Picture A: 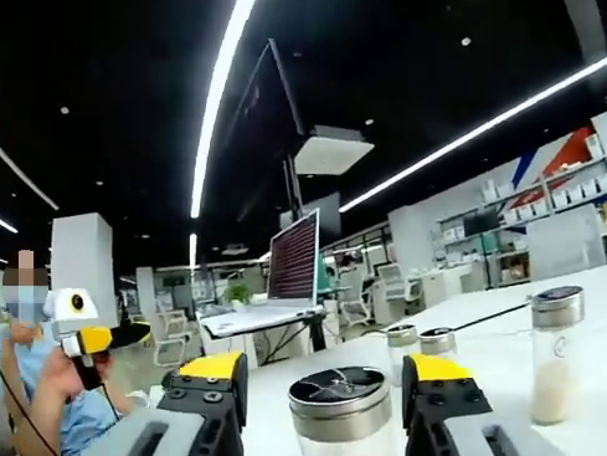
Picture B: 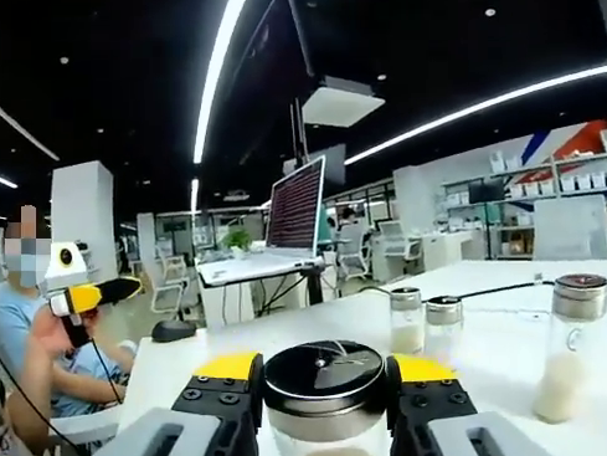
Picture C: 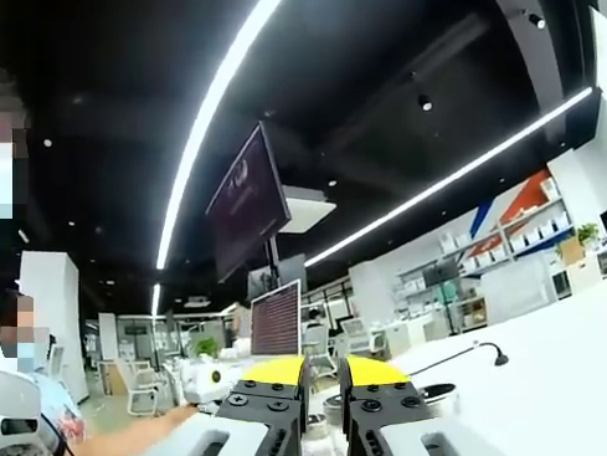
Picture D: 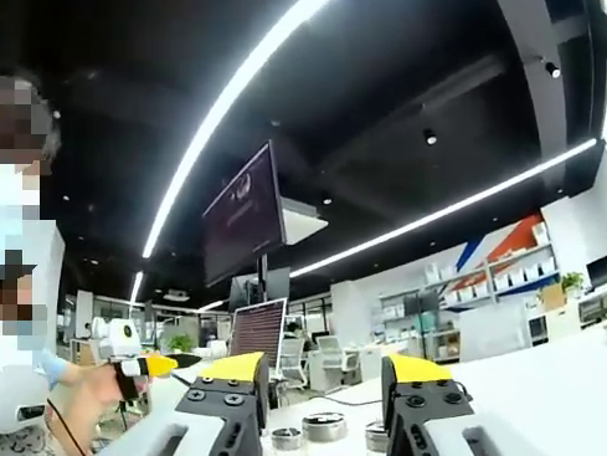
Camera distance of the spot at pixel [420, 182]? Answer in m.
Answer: Around 3.68 metres
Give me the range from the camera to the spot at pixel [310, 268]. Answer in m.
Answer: Around 5.77 metres
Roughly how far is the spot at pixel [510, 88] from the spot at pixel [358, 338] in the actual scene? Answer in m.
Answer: Around 5.69 metres
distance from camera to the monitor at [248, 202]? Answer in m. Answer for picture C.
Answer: Around 0.88 metres
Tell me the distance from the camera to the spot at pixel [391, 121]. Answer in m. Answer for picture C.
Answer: Around 2.97 metres
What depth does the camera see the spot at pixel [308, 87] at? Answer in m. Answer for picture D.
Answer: Around 2.38 metres
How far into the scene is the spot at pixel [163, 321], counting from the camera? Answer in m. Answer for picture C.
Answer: Around 6.02 metres
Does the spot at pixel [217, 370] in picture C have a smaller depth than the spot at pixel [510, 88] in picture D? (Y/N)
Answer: Y
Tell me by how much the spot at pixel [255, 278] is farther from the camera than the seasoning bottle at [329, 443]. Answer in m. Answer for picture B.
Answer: Around 0.46 metres
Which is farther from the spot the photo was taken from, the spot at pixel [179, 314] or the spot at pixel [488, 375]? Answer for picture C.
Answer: The spot at pixel [179, 314]
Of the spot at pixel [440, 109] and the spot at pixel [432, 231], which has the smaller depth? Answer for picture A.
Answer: The spot at pixel [440, 109]
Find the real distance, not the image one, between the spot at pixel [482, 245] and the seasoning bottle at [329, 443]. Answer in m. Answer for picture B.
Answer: Around 4.44 metres
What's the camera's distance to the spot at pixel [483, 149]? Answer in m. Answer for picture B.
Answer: Around 4.38 metres
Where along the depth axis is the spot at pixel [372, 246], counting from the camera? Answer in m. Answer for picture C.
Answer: Around 6.09 metres
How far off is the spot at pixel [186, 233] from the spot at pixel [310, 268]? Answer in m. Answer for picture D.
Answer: Around 2.76 metres
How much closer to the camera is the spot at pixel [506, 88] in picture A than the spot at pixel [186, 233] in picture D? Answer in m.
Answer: 2.14 metres
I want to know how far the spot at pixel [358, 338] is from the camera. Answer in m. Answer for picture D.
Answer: Around 5.61 metres
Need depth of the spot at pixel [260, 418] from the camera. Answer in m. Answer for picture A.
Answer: Around 0.29 metres
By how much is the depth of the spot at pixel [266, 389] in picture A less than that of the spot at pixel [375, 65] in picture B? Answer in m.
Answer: 2.33 metres
